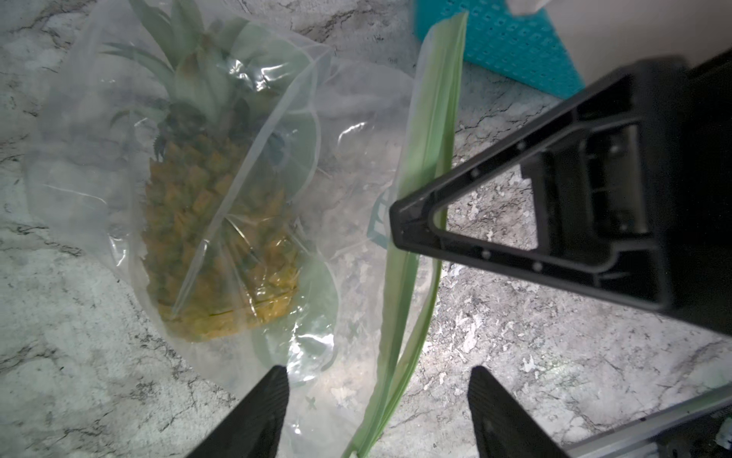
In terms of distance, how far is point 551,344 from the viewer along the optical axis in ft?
0.936

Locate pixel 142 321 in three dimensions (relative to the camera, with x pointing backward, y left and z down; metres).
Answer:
(-0.231, 0.209, 0.074)

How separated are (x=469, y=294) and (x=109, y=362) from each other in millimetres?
343

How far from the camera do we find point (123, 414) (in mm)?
228

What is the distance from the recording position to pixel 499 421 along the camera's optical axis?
0.254 ft

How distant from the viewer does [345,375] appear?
0.837ft

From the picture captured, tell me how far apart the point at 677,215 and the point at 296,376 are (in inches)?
10.60

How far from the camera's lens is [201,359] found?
233 mm

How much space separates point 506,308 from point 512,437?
9.16 inches

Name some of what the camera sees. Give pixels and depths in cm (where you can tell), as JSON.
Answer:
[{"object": "pineapple", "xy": [214, 222]}, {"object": "bag", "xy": [349, 167]}, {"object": "table", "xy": [554, 376], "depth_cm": 28.6}]

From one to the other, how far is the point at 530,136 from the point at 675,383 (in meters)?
0.438

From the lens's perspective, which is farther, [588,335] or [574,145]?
[588,335]

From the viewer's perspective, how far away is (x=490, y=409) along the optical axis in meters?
0.082

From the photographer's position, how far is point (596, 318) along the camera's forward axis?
293mm

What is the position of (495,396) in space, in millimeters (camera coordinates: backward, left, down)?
(-82, -39, 49)

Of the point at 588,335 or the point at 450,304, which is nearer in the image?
the point at 450,304

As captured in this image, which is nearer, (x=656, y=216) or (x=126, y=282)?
(x=656, y=216)

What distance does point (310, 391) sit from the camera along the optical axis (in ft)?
0.817
